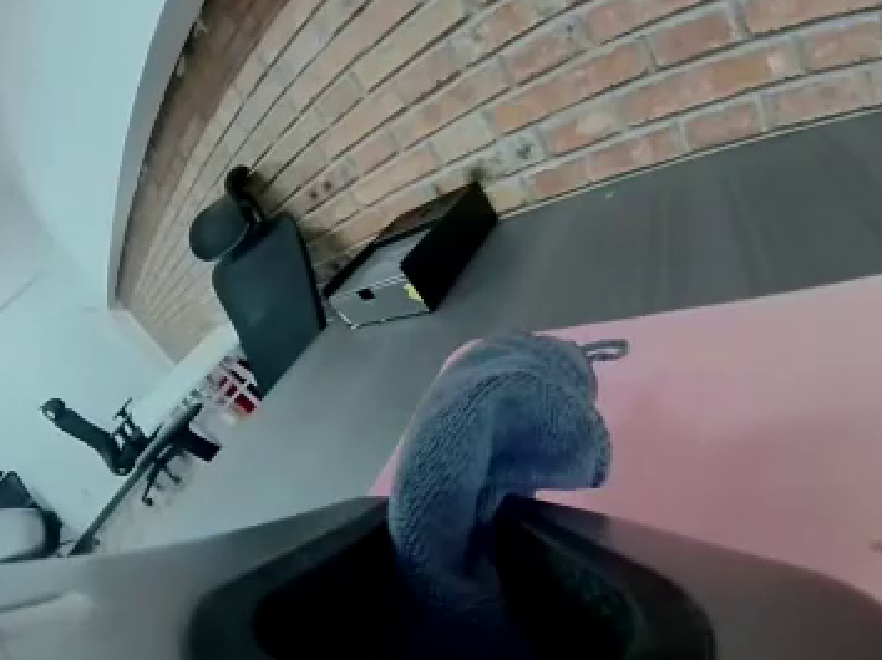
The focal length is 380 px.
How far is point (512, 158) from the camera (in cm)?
57.4
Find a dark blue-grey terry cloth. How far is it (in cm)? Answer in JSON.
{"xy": [509, 422], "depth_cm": 9.7}
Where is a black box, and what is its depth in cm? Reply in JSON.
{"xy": [414, 262], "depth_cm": 48.5}
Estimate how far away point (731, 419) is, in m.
0.178
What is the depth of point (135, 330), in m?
3.152
